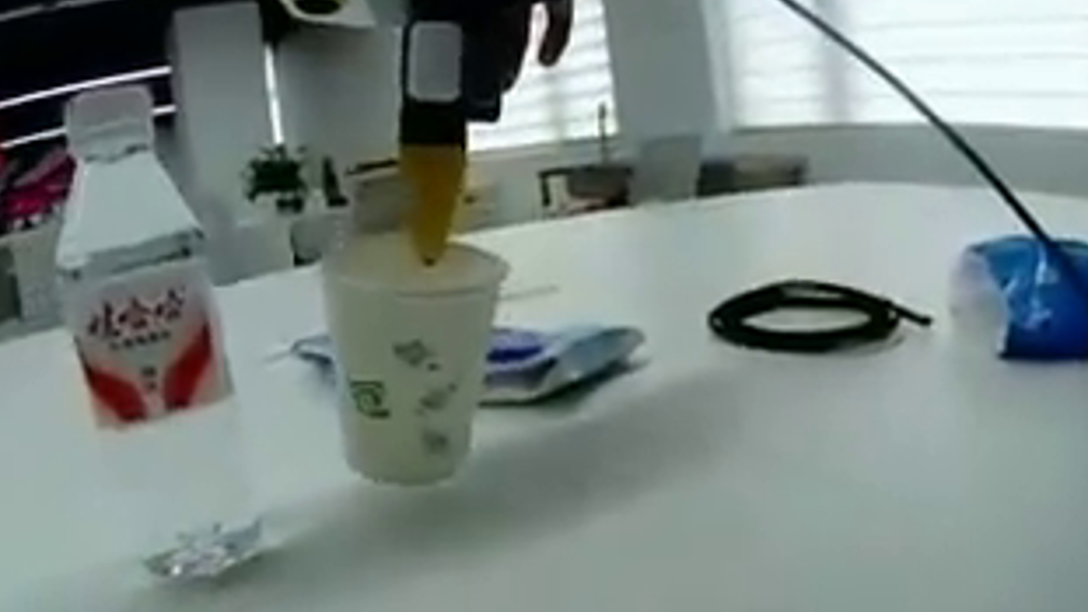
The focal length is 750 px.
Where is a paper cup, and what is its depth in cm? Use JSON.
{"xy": [414, 323], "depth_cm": 26.4}
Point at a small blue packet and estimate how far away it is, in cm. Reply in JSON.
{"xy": [1044, 319], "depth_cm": 35.4}
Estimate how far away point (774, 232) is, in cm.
93.3
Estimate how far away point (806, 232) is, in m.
0.895
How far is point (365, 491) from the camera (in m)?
0.310
